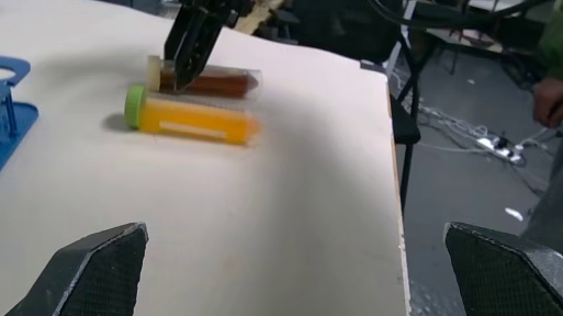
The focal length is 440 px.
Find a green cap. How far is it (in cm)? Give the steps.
Location: (137, 91)
Edge pixels: (129, 126), (138, 84)
Apparent size = sqrt((138 - 129)**2 + (126 - 84)**2) = 43 px
Real size ~ 3.5 cm
Distance from the camera = focal length * real size / apparent size = 440 * 3.5 / 43 = 35.8 cm
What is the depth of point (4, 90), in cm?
28.9
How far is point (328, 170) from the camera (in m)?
0.355
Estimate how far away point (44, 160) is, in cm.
30.5
